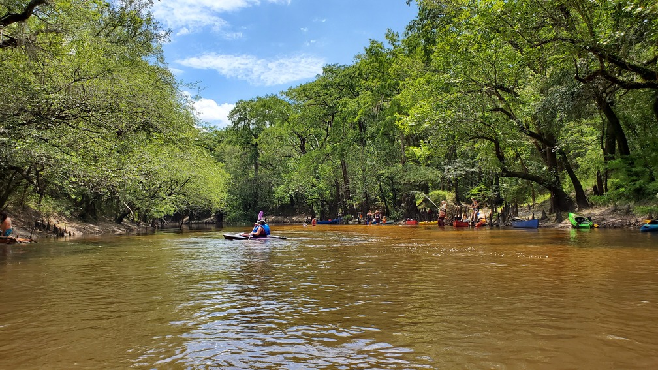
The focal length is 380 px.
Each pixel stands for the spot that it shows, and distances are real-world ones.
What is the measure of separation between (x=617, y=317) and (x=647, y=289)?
189 cm

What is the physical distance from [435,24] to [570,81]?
12424 millimetres

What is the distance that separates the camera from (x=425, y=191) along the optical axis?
36.2 m

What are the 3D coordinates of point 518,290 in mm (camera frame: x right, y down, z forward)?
(2825, 1576, 5688)

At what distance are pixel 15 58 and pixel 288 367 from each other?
15117 millimetres

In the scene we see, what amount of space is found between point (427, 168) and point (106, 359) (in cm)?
3169

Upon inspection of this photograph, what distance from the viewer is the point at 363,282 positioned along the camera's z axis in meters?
6.72

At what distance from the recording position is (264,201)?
5650 cm

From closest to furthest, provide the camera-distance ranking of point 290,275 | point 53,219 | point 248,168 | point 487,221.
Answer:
point 290,275, point 53,219, point 487,221, point 248,168

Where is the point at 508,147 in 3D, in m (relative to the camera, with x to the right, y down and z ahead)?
(11.35, -2.40, 24.17)

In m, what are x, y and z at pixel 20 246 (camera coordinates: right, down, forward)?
(-12.74, 2.54, 15.77)

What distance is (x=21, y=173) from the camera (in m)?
12.6

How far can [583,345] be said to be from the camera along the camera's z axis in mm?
3410

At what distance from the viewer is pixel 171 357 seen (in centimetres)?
333

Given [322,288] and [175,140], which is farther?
[175,140]

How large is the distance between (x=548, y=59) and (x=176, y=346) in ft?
56.7

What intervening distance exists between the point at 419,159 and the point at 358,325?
28605 millimetres

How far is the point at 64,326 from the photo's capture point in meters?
4.31

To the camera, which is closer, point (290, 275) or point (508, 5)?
point (290, 275)

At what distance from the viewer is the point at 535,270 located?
24.3ft

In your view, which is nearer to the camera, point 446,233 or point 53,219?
point 446,233

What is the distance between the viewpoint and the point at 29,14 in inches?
453

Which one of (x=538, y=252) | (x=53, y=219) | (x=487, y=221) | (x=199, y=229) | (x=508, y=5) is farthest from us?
(x=199, y=229)
